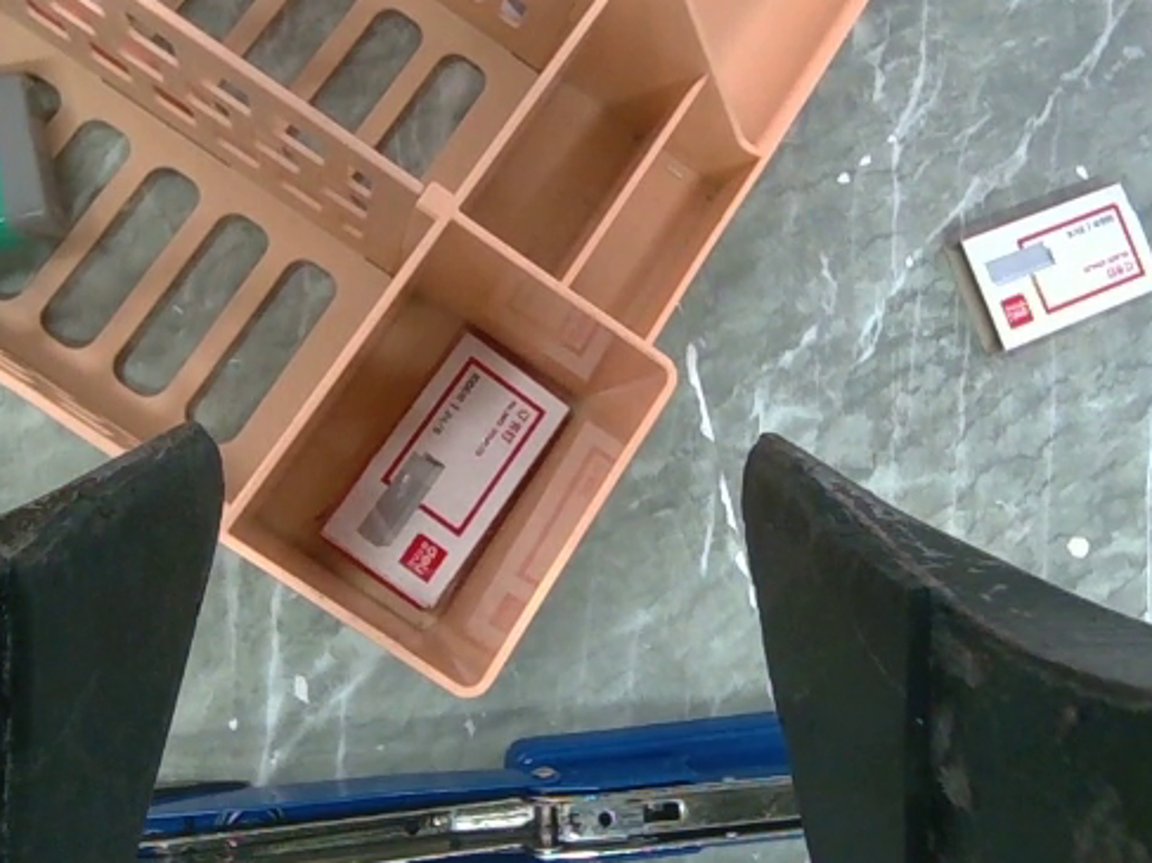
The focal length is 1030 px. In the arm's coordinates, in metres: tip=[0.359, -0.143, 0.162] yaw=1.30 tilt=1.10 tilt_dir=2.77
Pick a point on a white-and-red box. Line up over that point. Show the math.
White-and-red box: at (448, 469)
Where the gripper would land: (400, 488)
Gap right in the image ≈ 0.013 m
Gap up in the image ≈ 0.006 m
Image right, in the arm's axes = (cos(yaw), sin(yaw)) = (cos(1.30), sin(1.30)) = (0.267, 0.964)
Image up, in the arm's axes = (-sin(yaw), cos(yaw)) = (-0.964, 0.267)
Move = gap right × image right + gap up × image up = 0.013 × (0.267, 0.964) + 0.006 × (-0.964, 0.267) = (-0.002, 0.014) m
New position = tip + move = (0.359, -0.143) + (-0.002, 0.014) = (0.357, -0.129) m
Distance to move = √((-0.002)² + 0.014²) = 0.014 m
Lined up before moving (within 0.02 m)? 0.014 < 0.02, so yes
